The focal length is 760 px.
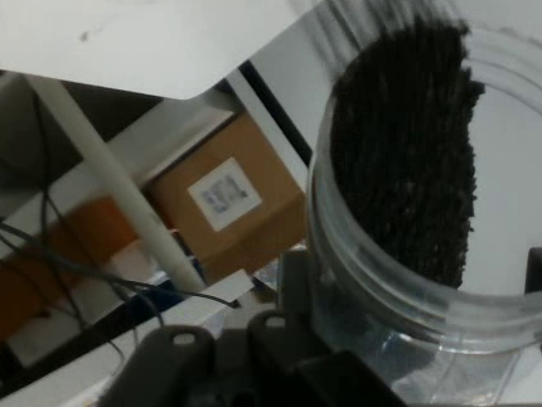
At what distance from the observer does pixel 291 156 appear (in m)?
0.96

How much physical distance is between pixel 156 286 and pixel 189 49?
54.2 centimetres

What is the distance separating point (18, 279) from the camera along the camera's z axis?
4.039 ft

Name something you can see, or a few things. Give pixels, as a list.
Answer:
- granules (406, 143)

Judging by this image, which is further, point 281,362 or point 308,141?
point 308,141

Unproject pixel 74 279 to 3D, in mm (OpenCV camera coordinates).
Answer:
(-307, 119, 1221)

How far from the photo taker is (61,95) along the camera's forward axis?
1.16 m

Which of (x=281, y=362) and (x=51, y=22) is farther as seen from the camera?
(x=51, y=22)

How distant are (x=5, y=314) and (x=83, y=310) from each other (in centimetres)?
12.5

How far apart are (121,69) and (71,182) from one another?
631 mm

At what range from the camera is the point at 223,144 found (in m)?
1.26

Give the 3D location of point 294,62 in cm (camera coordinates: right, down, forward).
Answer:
(2.9, -17.6, 94.2)

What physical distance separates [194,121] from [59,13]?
27.46 inches

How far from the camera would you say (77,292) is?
122.2cm

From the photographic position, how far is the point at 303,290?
0.16 m

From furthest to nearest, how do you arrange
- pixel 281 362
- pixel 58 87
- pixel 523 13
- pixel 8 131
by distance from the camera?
pixel 8 131 → pixel 58 87 → pixel 523 13 → pixel 281 362

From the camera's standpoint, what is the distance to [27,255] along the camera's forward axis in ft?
4.00

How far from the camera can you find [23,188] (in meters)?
1.31
